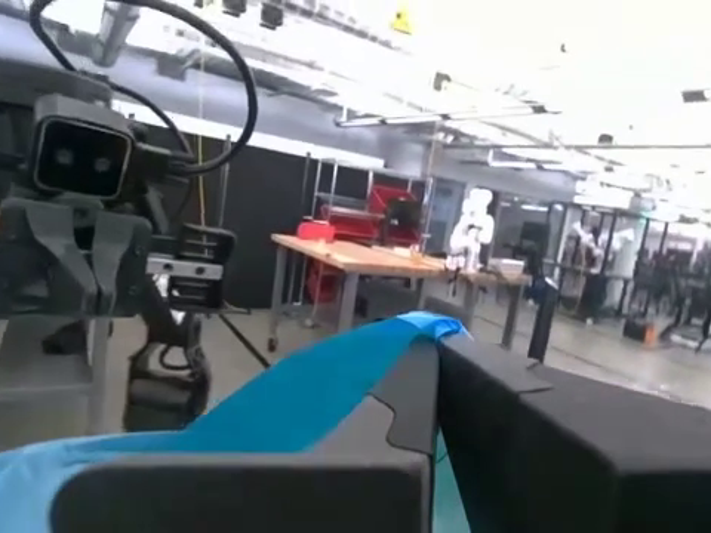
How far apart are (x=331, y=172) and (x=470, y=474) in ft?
17.03

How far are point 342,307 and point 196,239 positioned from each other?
2.84m

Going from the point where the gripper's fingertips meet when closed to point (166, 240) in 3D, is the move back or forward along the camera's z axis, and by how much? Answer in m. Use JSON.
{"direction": "forward", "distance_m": 0.193}

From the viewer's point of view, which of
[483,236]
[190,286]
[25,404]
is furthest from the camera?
[483,236]

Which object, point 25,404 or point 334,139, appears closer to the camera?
point 25,404

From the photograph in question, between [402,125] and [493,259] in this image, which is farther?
[402,125]

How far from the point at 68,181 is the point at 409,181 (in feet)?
18.19

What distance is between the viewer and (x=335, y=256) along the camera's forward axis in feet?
10.50

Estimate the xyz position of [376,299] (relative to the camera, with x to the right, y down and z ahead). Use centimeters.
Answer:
(18.7, 27.9, 401.0)

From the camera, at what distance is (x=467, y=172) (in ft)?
18.62

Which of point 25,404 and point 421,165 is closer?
point 25,404

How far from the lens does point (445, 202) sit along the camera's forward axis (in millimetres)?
5624

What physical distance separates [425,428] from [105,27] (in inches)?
179.71

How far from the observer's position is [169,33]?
453.4cm

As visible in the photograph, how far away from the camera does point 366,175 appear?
5327 mm

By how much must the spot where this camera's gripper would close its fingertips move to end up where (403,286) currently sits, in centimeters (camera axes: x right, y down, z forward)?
(37.9, 14.3, 377.2)

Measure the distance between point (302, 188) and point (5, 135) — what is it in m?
4.79

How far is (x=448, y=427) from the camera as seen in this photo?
0.08 meters

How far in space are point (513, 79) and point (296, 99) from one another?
237.3 cm

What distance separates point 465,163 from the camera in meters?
5.68

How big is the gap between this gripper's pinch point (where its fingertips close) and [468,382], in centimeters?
3.2

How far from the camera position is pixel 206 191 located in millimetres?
4574

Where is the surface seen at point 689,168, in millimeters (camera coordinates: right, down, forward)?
(3612, -1066, 4914)

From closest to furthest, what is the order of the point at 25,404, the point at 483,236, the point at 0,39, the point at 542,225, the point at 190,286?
the point at 190,286 → the point at 25,404 → the point at 483,236 → the point at 0,39 → the point at 542,225

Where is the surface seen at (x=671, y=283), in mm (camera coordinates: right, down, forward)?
(3453, 185, 4977)

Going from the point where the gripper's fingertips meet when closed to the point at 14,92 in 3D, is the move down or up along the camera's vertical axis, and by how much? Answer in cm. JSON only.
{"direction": "up", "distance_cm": 12.2}

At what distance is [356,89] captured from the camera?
5.29 meters
